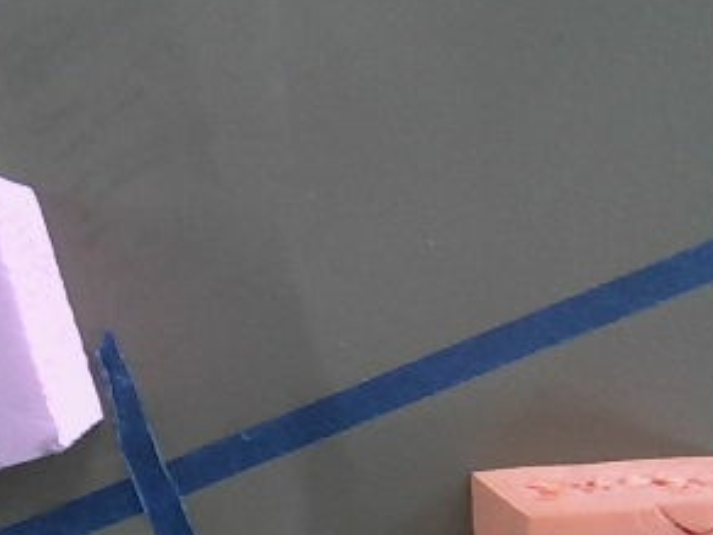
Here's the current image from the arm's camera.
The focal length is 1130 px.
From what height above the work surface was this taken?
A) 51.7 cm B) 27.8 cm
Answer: B) 27.8 cm
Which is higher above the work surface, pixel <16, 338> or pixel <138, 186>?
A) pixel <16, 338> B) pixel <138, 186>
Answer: A) pixel <16, 338>
